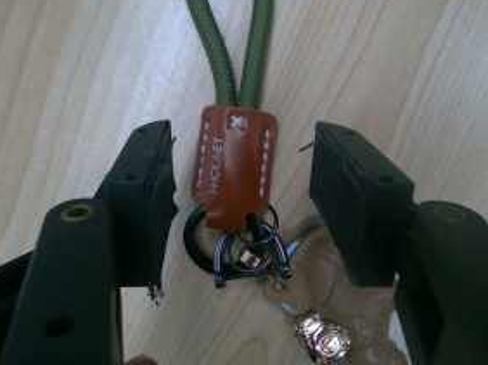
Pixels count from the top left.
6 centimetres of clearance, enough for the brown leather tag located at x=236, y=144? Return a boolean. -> true
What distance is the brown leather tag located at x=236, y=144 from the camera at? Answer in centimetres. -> 12.1
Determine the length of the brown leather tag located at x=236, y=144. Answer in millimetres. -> 40
